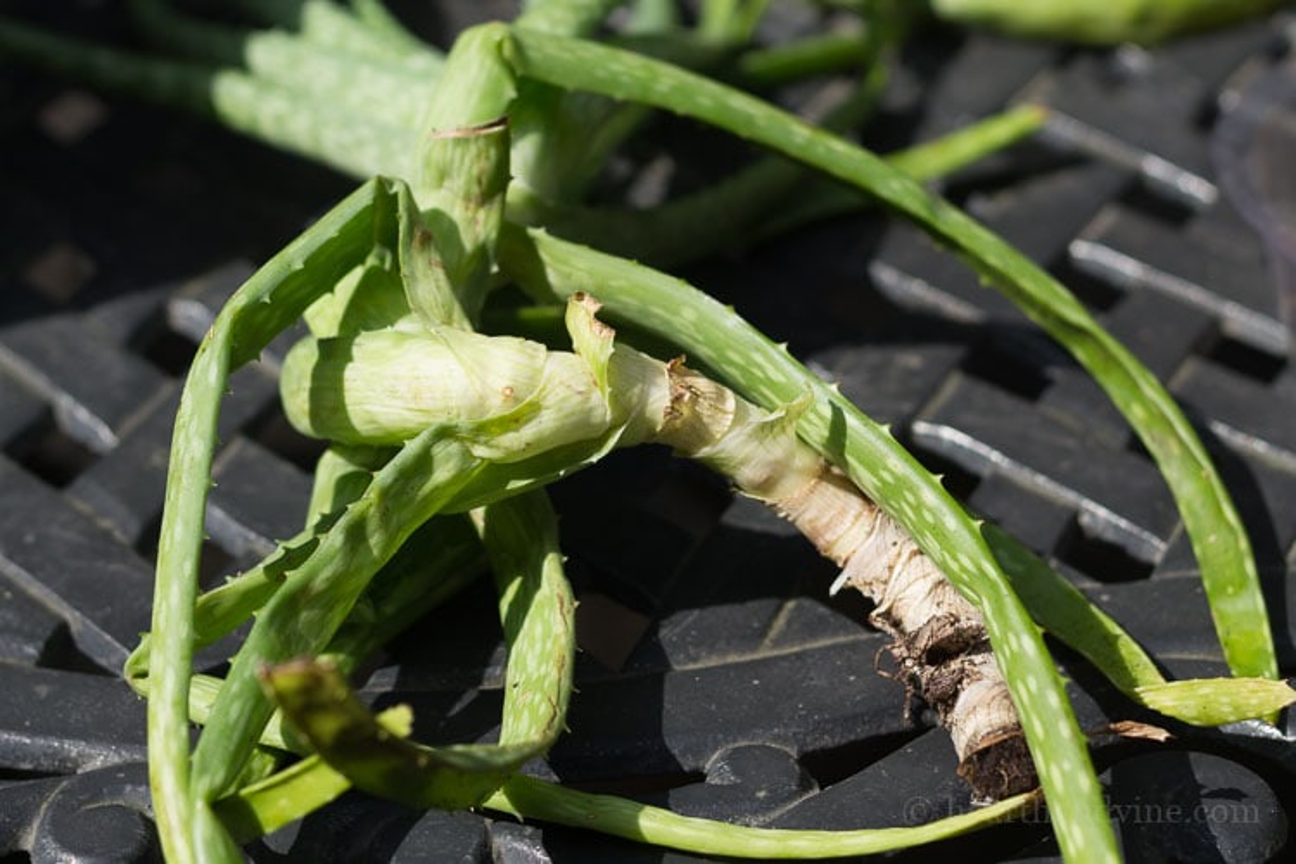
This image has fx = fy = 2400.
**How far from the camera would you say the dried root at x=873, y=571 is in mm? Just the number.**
415

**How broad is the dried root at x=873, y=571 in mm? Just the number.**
15

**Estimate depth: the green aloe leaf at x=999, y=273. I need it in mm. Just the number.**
447

